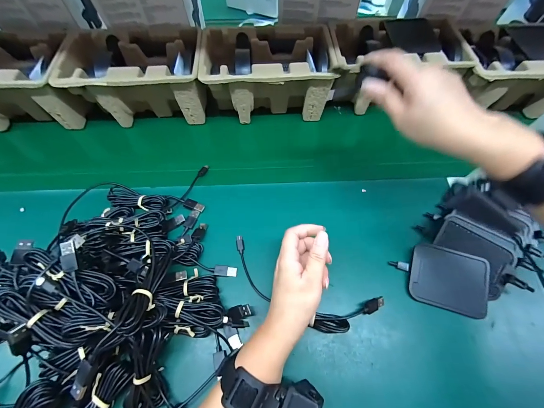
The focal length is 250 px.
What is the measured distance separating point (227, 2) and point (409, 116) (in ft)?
2.187

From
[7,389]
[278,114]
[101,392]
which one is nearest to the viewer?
[101,392]

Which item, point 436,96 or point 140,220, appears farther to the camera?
point 140,220

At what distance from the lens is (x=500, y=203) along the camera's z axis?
0.237 meters

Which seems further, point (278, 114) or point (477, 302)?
point (278, 114)

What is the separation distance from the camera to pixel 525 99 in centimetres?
49.8

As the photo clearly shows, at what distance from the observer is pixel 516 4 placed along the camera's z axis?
561mm

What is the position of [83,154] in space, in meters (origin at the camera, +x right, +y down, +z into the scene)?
(-0.400, -0.105, 0.529)

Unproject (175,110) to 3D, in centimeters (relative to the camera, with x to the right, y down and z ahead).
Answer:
(-19.2, -18.5, 49.2)

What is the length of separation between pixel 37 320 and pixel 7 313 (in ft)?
0.085

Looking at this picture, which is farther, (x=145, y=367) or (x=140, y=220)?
(x=140, y=220)

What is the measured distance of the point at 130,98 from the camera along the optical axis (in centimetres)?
44.4

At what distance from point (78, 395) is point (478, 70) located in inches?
25.80

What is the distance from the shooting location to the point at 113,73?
38.7cm

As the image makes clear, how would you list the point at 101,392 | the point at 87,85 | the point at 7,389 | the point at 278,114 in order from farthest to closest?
the point at 278,114 > the point at 87,85 > the point at 7,389 > the point at 101,392

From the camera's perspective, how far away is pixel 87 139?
507 millimetres

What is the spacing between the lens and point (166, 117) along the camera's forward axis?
1.631ft

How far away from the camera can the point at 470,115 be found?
0.223 meters

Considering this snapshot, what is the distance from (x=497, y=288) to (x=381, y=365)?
19.1 cm

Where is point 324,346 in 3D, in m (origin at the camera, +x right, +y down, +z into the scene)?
(0.065, 0.178, 0.310)

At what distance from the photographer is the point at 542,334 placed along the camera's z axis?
0.309m

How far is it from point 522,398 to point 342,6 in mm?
632

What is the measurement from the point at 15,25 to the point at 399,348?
2.707 ft
